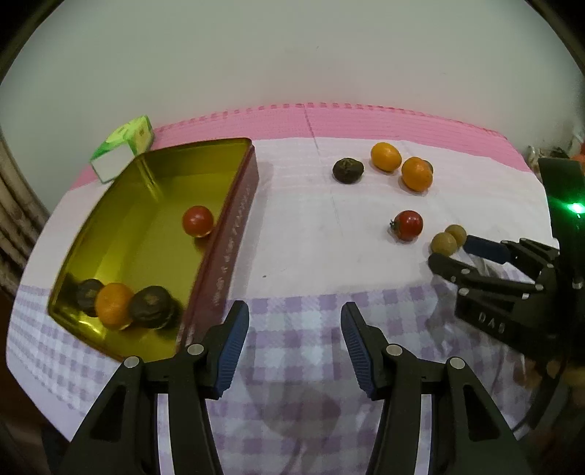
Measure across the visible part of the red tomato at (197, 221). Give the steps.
Real span ≈ 3.0 cm
Endpoints: (197, 205), (197, 238)
Span in the image = 238 - 205 = 33 px
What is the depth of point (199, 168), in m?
0.260
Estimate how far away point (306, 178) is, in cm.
25.1
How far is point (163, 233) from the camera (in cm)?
21.1
